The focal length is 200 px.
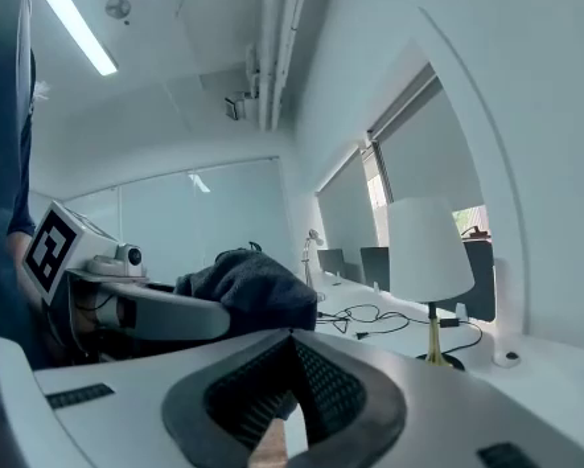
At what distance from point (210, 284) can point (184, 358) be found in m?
0.076

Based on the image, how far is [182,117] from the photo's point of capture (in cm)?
230.6

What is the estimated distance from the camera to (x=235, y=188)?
8.349ft

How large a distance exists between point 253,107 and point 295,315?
2.966 metres

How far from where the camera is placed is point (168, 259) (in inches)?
92.91

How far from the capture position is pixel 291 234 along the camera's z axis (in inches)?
100.90

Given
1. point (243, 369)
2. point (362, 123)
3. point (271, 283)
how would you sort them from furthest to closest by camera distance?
point (362, 123) > point (271, 283) > point (243, 369)

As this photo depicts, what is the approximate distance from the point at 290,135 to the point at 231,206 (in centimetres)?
130.3

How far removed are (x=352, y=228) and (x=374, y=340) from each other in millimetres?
1295

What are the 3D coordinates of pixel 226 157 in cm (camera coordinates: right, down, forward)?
(-89.0, -103.0, 256.3)

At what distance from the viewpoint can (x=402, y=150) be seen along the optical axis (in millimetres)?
1006

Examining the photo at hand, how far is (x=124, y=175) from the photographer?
237.5 cm

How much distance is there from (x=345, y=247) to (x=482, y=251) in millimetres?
1541

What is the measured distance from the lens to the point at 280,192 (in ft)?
8.555

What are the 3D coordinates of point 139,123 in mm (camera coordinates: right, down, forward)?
(-2345, -1689, 2430)

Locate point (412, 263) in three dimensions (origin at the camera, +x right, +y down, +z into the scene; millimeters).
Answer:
(199, 49, 297)

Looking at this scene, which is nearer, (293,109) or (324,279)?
(324,279)

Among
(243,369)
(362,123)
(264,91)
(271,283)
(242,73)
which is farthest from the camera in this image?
(242,73)

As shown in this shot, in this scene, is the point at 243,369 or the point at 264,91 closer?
the point at 243,369

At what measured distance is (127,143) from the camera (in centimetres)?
240.6

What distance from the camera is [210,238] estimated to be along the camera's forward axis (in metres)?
2.446

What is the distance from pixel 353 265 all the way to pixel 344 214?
19.12 inches

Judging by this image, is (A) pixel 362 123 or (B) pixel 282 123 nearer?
(A) pixel 362 123
